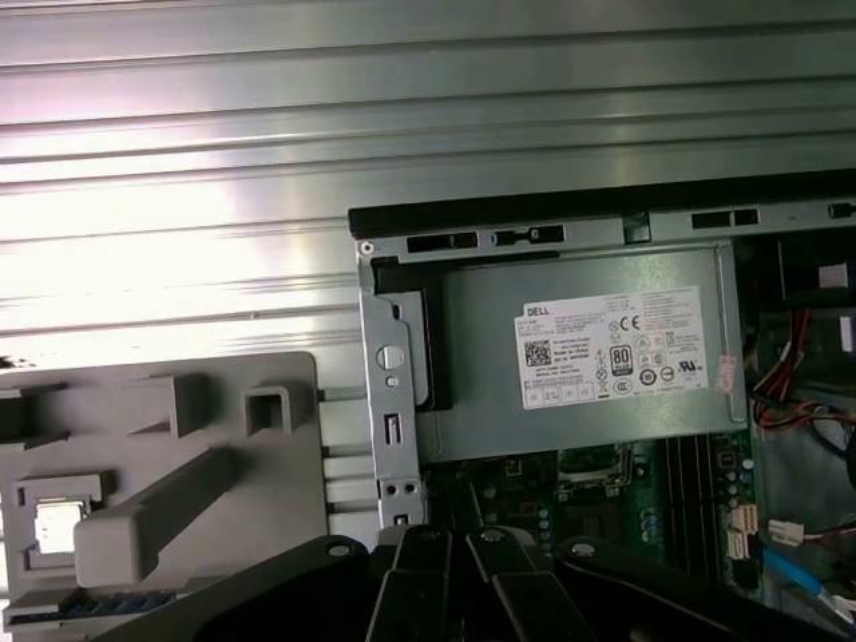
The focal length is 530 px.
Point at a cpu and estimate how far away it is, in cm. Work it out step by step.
Pixel: (54, 526)
Opposite edges: (60, 498), (60, 553)
Apparent size = 553 - 498 = 55 px
Physical size ≈ 3.6 cm
Distance = focal length · physical size / apparent size = 530 · 3.6 / 55 = 34.7 cm
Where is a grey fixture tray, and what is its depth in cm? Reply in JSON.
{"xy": [162, 456], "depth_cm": 35.9}
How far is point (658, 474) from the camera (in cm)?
35.9
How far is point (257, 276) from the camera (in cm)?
36.7
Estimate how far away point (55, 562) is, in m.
0.349
